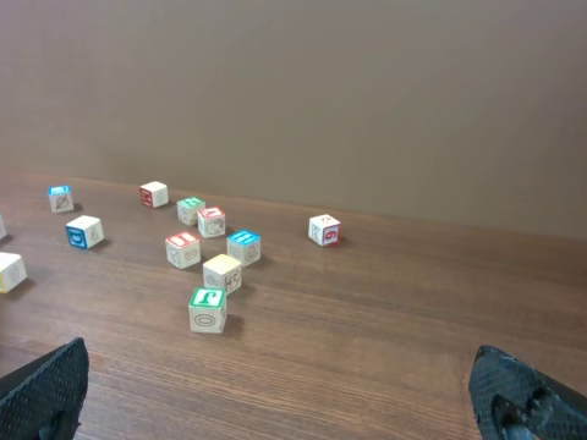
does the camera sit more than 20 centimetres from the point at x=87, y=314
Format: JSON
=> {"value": true}
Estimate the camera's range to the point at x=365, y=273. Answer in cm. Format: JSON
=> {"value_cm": 47.1}
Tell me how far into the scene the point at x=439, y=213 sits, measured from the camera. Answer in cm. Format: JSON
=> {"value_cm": 60.6}
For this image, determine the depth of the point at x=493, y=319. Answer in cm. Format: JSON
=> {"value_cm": 40.6}
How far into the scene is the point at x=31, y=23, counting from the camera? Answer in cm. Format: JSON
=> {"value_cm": 61.1}
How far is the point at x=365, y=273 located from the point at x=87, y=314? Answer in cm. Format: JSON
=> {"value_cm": 30.0}
